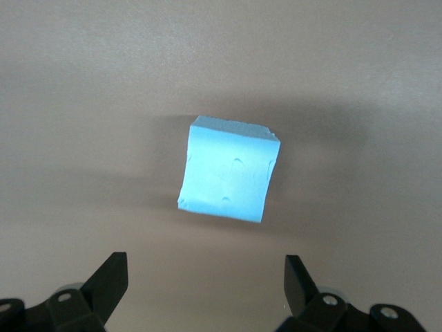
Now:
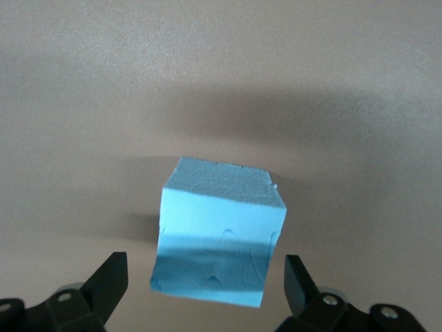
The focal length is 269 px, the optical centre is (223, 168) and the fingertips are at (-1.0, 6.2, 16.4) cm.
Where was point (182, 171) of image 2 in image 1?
[202, 121]
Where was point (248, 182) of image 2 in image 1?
[252, 129]
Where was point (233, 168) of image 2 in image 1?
[240, 123]
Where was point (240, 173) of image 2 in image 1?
[246, 126]
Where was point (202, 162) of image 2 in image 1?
[215, 119]
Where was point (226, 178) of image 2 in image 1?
[235, 126]
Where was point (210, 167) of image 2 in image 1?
[222, 121]
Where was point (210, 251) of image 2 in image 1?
[223, 175]
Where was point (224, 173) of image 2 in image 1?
[234, 124]
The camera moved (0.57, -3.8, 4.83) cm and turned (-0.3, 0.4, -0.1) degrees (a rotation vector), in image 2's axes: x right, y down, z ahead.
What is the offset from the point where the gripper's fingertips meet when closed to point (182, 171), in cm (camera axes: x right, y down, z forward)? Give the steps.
Match in image 1: (202, 121)
Lens distortion: small
Corrected for the turn = (202, 121) rotated by (0.3, -0.4, 0.1) degrees = (200, 119)
Shift in y = 119 - 171 = -52 px
Pixels from centre = 119 - 168 = -49 px
Depth = (focal length * move down - pixels from centre * move ahead) / shift = (269 * (-3.8) - (-49) * 4.83) / (-52) = (-1022.2 - (-236.67)) / (-52) = -785.53 / (-52) = 15.1 cm
Right of the camera = (x - centre x) * depth / focal length = (182 - 223) * 15.1 / 269 = -2.3 cm
Down from the camera = (y - centre y) * depth / focal length = (171 - 168) * 15.1 / 269 = 0.2 cm
From the fingertips = (right, down, depth) - fingertips = (-2.3, 0.2, 15.1) - (-1.0, 6.2, 16.4) = (-1.3, -6.0, -1.3) cm
Would the fingertips close on that exact spot? no
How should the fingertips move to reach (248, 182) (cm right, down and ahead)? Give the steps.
Match in image 1: (252, 129)
Lens distortion: small
Corrected for the turn = (252, 129) rotated by (0.3, -0.4, 0.1) degrees = (250, 128)
Shift in y = 128 - 182 = -54 px
Pixels from centre = 128 - 168 = -40 px
Depth = (focal length * move down - pixels from centre * move ahead) / shift = (269 * (-3.8) - (-40) * 4.83) / (-54) = (-1022.2 - (-193.2)) / (-54) = -829 / (-54) = 15.4 cm
Right of the camera = (x - centre x) * depth / focal length = (248 - 223) * 15.4 / 269 = 1.4 cm
Down from the camera = (y - centre y) * depth / focal length = (182 - 168) * 15.4 / 269 = 0.8 cm
From the fingertips = (right, down, depth) - fingertips = (1.4, 0.8, 15.4) - (-1.0, 6.2, 16.4) = (2.4, -5.4, -1.0) cm
Would the fingertips close on that exact spot? no
